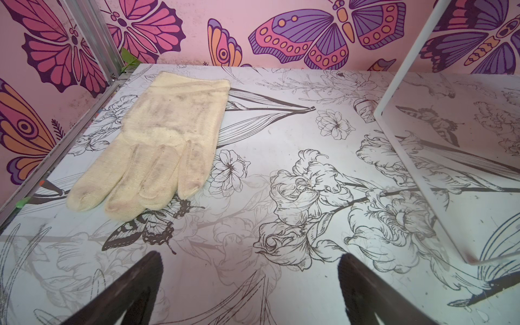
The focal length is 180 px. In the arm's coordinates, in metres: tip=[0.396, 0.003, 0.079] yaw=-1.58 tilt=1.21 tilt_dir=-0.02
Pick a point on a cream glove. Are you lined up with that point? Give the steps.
Cream glove: pixel (159, 155)
Where the gripper would land if lowered vertically: (249, 289)
Gap right in the image ≈ -0.105 m
Gap up in the image ≈ 0.121 m
Image right, in the arm's axes = (cos(yaw), sin(yaw)) = (cos(-1.58), sin(-1.58)) = (-0.009, -1.000)
Image up, in the arm's axes = (-sin(yaw), cos(yaw)) = (1.000, -0.009)
Move = gap right × image right + gap up × image up = -0.105 × (-0.009, -1.000) + 0.121 × (1.000, -0.009) = (0.122, 0.104) m
Goal = tip + move = (0.396, 0.003) + (0.122, 0.104) = (0.518, 0.107) m
Distance to move = √(0.122² + 0.104²) = 0.160 m
Lined up (within 0.02 m)? 0.160 ≥ 0.02, so no
